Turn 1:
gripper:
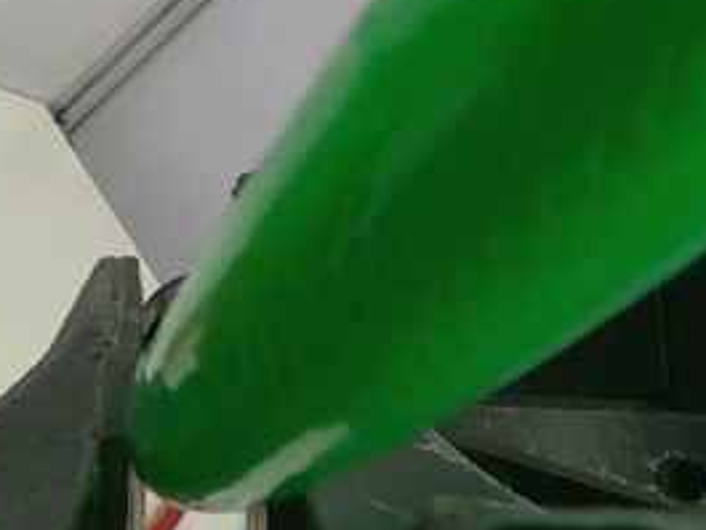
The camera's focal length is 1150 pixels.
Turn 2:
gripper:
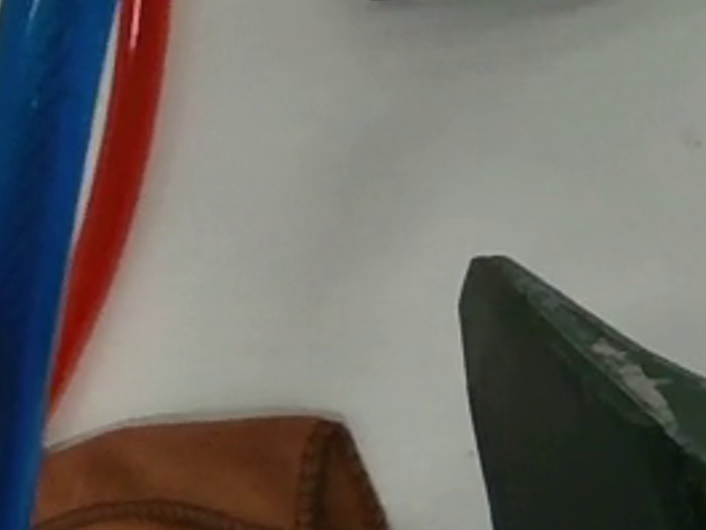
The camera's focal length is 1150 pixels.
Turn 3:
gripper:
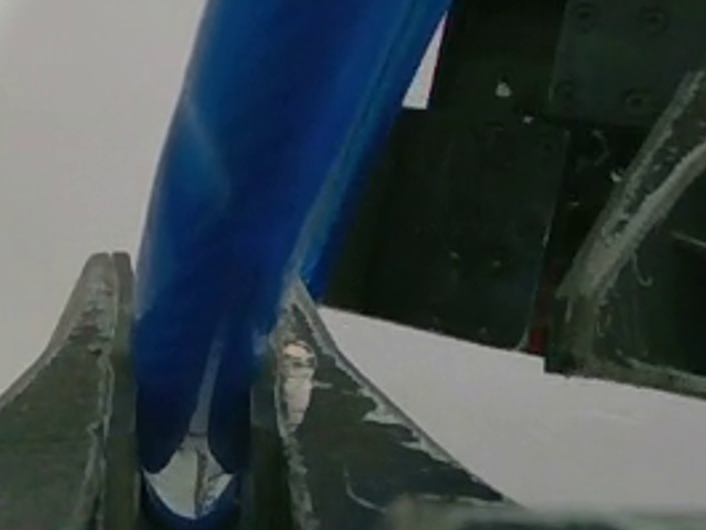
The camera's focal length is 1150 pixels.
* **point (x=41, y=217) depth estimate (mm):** 920
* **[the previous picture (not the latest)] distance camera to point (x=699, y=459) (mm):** 87
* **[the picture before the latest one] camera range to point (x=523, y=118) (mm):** 249
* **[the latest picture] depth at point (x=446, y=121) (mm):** 261
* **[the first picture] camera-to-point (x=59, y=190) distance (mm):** 914
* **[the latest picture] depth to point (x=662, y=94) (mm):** 242
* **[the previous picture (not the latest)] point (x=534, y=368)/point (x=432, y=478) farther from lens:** point (x=432, y=478)
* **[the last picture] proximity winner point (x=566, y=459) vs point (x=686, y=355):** point (x=686, y=355)
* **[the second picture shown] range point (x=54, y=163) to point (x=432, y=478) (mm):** 185
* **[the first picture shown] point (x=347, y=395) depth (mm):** 80
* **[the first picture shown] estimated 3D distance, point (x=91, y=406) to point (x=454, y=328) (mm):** 35
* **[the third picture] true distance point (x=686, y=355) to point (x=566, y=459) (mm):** 769
